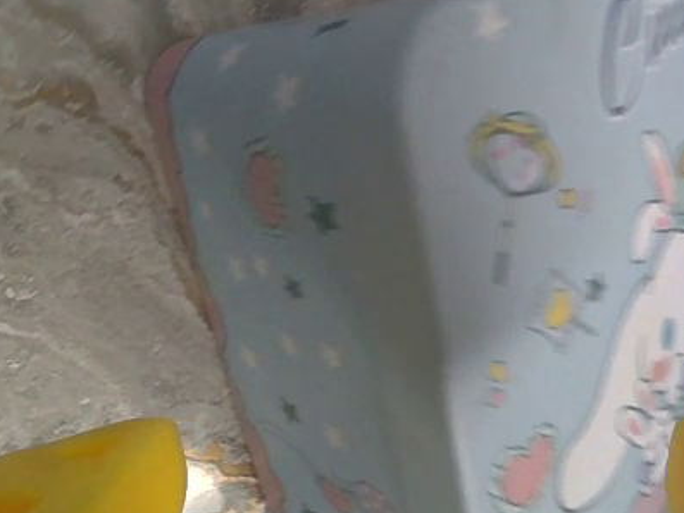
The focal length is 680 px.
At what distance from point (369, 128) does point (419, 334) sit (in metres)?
0.030

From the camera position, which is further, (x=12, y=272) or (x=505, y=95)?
(x=12, y=272)

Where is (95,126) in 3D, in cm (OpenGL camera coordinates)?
(-4.7, 2.5, -13.4)

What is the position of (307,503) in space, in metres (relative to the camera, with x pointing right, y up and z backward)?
(-0.007, -0.055, -0.156)

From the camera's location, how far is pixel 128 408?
0.149 meters

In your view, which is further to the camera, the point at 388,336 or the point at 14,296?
the point at 14,296

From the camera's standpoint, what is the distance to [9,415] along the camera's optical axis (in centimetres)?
13.4

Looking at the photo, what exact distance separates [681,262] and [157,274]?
11.6 centimetres

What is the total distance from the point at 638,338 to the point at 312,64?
0.089 meters

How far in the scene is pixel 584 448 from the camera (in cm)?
12.9

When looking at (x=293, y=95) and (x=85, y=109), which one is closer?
(x=293, y=95)

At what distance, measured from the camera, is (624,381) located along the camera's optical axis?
13.6cm

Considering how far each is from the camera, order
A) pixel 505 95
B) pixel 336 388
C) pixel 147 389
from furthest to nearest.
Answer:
1. pixel 147 389
2. pixel 336 388
3. pixel 505 95

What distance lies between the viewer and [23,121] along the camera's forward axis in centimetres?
12.6

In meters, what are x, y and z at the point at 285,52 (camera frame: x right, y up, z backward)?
(-0.009, 0.032, -0.105)

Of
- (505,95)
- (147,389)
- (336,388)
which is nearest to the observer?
(505,95)

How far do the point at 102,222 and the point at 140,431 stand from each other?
0.201ft

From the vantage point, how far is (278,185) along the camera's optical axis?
0.110 meters

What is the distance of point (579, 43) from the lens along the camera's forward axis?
0.105m

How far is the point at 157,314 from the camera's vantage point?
0.491ft

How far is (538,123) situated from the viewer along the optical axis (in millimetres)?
101

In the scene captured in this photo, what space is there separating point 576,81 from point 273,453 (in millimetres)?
105
